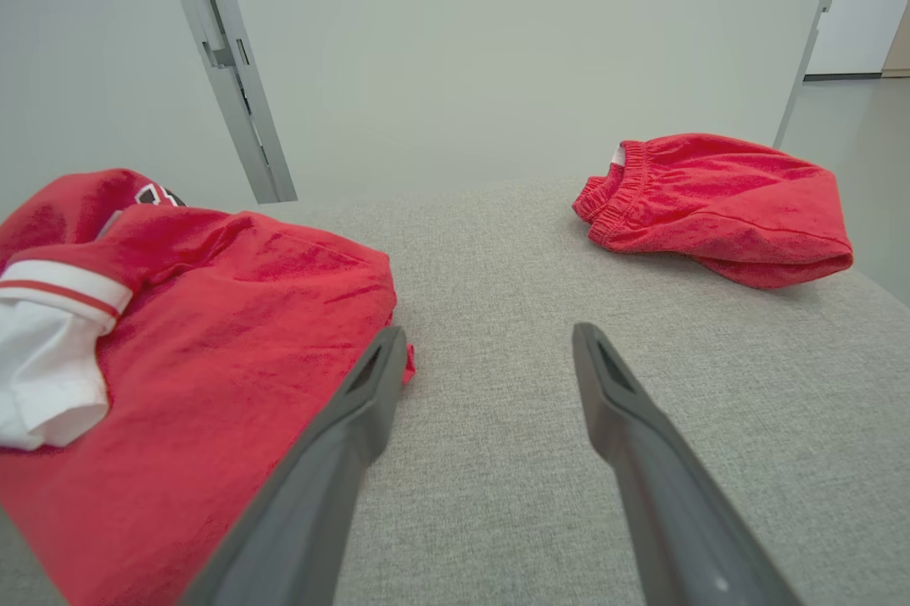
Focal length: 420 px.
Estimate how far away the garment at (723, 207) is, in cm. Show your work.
Physical size ≈ 16.7 cm
Opposite edges: (604, 177), (848, 239)
Size in the image = √((848 - 604)² + (239 - 177)²) = 252 px
Distance = focal length × physical size / size in the image = 420 × 16.7 / 252 = 27.8 cm
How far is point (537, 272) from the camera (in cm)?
29.8
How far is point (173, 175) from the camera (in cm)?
72.2
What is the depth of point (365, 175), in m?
0.77
